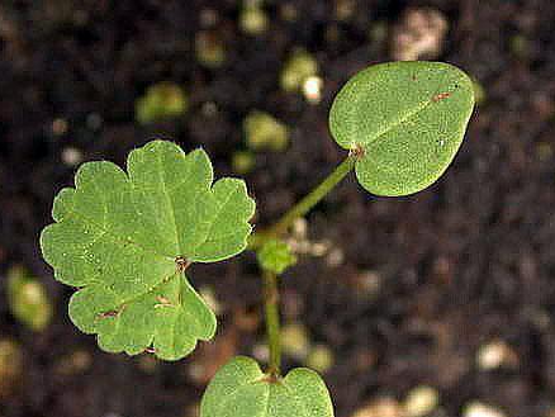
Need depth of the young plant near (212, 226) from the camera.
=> It's about 78 mm away.
